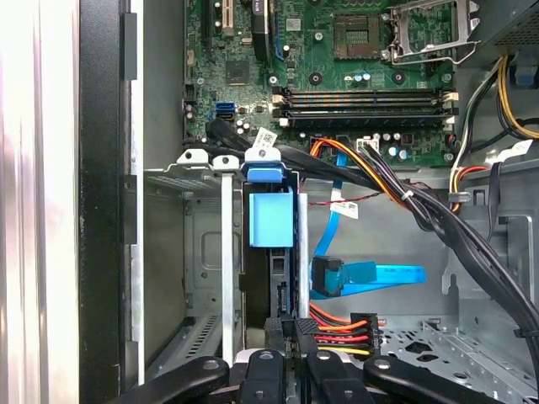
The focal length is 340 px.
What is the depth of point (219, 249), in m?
0.32
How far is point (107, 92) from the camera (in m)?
0.15
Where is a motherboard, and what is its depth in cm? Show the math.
Pixel: (296, 69)
Endpoints: (186, 80), (453, 85)
Apparent size = sqrt((453 - 186)^2 + (85 - 80)^2) = 267 px
Actual size: about 24.2 cm
Distance = focal length * actual size / apparent size = 340 * 24.2 / 267 = 30.8 cm
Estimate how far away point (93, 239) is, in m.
0.15
